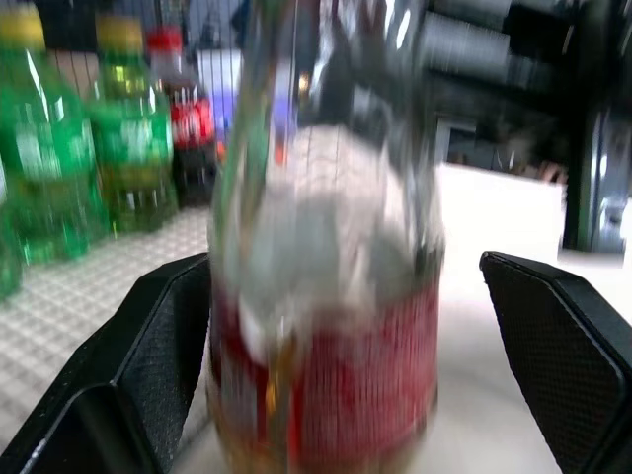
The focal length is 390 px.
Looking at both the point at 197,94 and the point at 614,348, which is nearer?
the point at 614,348

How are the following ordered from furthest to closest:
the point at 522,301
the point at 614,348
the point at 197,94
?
the point at 197,94 > the point at 522,301 > the point at 614,348

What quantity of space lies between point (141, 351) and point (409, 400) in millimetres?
55

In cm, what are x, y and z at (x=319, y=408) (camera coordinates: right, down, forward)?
(0.1, 3.2, 7.3)

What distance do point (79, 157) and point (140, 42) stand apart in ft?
0.322

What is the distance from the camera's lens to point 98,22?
269mm

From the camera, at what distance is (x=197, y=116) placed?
0.346 m

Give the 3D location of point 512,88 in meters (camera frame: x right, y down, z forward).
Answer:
(0.047, -0.036, 0.094)

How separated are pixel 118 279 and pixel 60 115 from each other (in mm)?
113

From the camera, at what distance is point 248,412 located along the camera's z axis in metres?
0.077

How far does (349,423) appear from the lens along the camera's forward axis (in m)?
0.075

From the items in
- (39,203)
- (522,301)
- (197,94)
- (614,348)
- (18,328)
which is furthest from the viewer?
(197,94)

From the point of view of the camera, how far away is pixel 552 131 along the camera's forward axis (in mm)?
103

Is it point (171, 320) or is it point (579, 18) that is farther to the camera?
point (579, 18)

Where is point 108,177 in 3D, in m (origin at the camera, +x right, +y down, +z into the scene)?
(-0.160, -0.046, 0.298)

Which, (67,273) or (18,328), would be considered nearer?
(18,328)

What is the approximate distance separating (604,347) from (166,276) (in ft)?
0.245

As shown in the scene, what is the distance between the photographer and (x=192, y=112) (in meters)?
0.343

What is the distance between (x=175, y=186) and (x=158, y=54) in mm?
112

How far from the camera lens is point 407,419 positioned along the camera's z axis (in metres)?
0.084

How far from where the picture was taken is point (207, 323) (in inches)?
3.47

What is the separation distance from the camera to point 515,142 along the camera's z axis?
0.106 metres

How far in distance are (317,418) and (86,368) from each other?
0.041 meters
